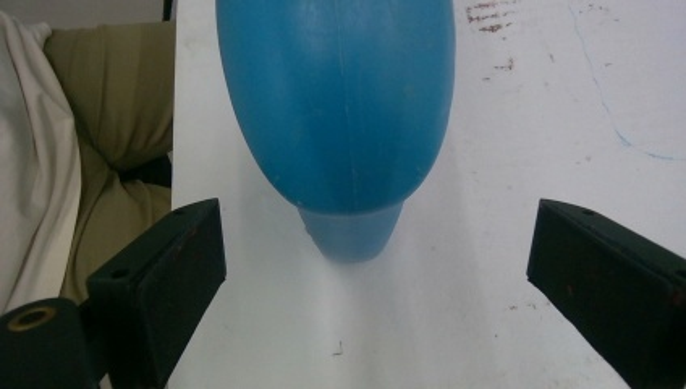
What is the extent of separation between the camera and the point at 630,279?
67 millimetres

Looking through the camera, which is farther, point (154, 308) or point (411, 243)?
point (411, 243)

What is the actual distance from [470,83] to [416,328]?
0.171 metres

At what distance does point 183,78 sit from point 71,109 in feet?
0.730

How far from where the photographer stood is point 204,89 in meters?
0.259

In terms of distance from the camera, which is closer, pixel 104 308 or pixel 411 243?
pixel 104 308

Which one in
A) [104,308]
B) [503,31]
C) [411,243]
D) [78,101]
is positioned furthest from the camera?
[78,101]

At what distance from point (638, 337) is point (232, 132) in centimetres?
23.7

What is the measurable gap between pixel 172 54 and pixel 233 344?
37.0 cm

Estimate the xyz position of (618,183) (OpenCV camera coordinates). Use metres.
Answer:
(0.180, -0.007, 0.227)

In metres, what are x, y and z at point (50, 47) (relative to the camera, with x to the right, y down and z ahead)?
(-0.321, -0.161, 0.384)

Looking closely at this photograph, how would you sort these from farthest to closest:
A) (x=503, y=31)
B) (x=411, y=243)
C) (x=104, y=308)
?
(x=503, y=31)
(x=411, y=243)
(x=104, y=308)

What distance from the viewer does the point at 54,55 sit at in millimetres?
382

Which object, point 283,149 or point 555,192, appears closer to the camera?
point 283,149

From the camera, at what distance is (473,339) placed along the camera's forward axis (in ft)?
0.671

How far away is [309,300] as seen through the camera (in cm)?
21.4

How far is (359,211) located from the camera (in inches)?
3.11

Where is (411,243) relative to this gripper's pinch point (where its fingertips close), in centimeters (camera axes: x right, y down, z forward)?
(3.5, 2.5, 10.9)

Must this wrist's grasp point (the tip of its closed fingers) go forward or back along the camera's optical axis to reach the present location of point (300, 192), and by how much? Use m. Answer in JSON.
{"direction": "back", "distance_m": 0.035}

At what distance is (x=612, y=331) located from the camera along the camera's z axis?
0.236ft

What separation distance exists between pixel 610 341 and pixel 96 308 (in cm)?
10.0

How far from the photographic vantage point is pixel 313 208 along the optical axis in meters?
0.079

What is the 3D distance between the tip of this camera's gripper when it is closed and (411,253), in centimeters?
11.7

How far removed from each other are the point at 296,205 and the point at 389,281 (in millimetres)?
149

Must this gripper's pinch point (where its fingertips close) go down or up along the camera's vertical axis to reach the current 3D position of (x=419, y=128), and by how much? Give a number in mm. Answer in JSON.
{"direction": "up", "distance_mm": 20}

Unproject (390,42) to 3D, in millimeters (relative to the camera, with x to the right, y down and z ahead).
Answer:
(9, -27, 63)

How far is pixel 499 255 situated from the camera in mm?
218
